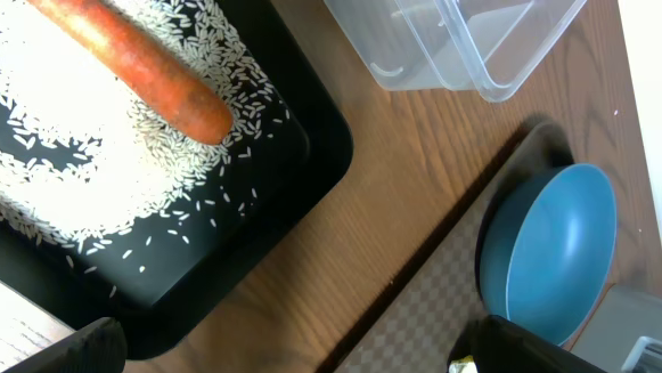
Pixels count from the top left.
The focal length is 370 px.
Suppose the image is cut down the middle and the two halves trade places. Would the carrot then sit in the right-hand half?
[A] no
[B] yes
B
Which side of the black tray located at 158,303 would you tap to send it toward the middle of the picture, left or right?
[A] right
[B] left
B
